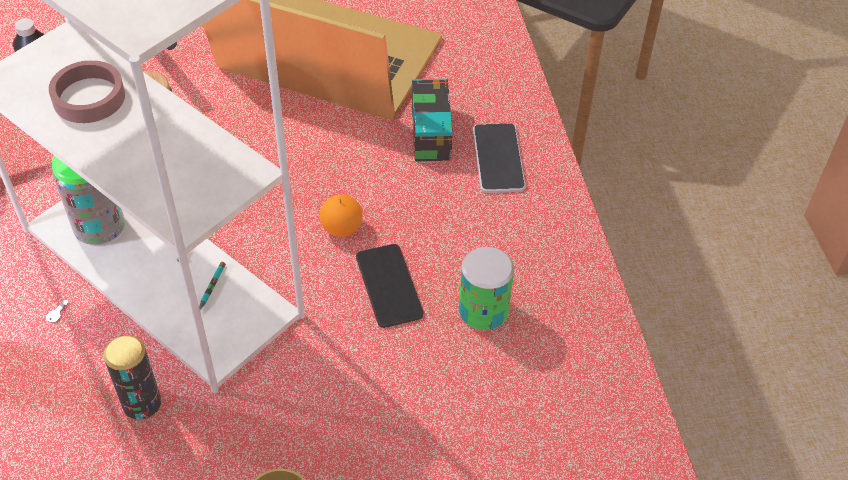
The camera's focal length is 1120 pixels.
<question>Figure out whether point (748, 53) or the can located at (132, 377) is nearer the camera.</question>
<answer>The can located at (132, 377)</answer>
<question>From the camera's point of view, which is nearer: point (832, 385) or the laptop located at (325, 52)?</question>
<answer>The laptop located at (325, 52)</answer>
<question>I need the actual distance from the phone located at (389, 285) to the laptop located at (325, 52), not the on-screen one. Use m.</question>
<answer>Approx. 0.41 m</answer>
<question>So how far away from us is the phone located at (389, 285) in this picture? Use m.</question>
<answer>Approx. 1.67 m</answer>
